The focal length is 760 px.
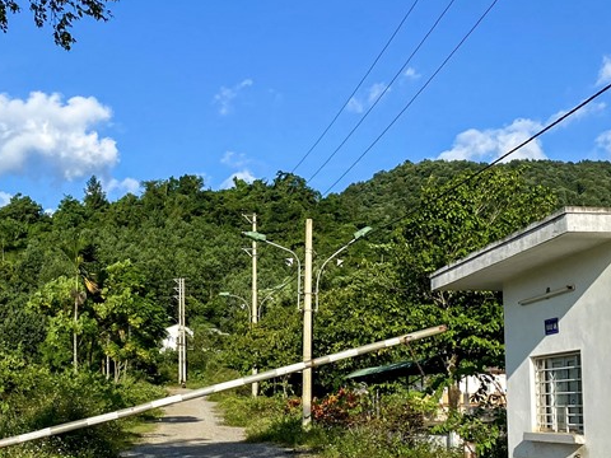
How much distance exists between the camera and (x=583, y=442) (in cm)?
806

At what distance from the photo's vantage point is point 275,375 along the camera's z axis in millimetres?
8546

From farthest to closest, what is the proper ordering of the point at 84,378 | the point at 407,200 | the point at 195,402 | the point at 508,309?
the point at 195,402 > the point at 407,200 > the point at 84,378 > the point at 508,309

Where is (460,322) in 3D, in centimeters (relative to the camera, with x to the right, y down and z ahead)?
(292, 179, 1468)

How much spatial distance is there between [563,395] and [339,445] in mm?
8951

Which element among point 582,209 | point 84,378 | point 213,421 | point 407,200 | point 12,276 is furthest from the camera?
point 12,276

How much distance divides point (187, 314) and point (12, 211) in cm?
1979

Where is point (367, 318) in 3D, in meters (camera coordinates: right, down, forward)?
(1.42, 2.10, 17.80)

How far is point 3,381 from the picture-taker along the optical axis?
1745cm

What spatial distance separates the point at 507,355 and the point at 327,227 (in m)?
25.2

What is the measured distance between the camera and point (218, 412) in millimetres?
34383

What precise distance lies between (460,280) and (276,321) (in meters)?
21.2

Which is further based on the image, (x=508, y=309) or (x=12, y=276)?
(x=12, y=276)

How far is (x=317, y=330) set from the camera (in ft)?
84.0

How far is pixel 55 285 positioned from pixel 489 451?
1041 inches

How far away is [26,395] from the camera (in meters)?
19.7

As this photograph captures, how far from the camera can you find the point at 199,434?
23.2 m

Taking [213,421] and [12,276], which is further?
[12,276]

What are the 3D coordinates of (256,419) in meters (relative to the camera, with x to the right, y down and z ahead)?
(-1.75, 6.76, 26.72)

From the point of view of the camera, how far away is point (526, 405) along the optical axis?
9.57 m

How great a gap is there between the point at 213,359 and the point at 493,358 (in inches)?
1806

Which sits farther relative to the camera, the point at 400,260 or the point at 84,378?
the point at 84,378

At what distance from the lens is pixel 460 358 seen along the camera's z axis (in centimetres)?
1593
